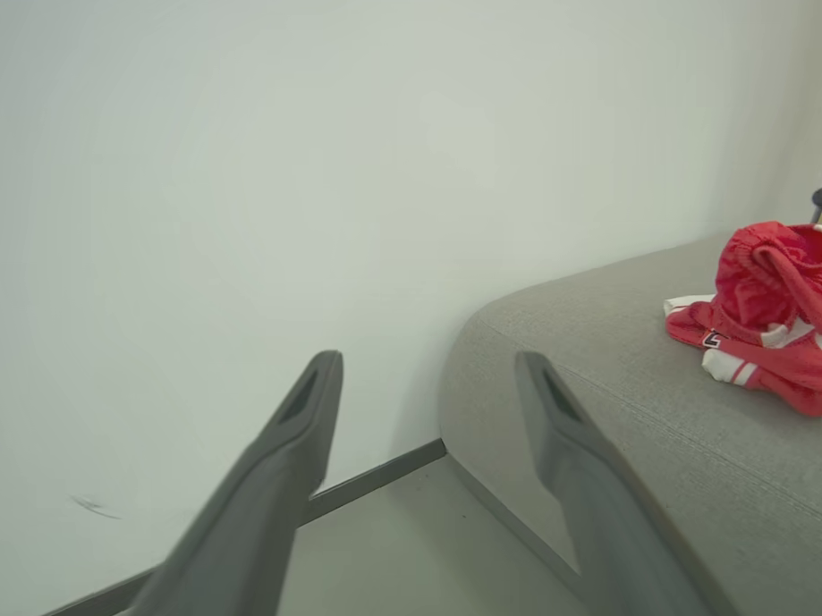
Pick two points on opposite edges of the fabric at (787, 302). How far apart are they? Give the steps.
Physical size ≈ 15.9 cm
Endpoints: (767, 222), (816, 416)
Size in the image = sqrt((816 - 767)^2 + (416 - 222)^2) = 200 px
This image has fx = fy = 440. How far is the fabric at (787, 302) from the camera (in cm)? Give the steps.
Distance from the camera = focal length * physical size / size in the image = 440 * 15.9 / 200 = 35.0 cm
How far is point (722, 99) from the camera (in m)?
0.84
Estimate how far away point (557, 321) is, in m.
0.52
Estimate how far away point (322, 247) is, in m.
0.49
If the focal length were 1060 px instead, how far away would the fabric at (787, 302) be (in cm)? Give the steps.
Distance from the camera = focal length * physical size / size in the image = 1060 * 15.9 / 200 = 84.3 cm
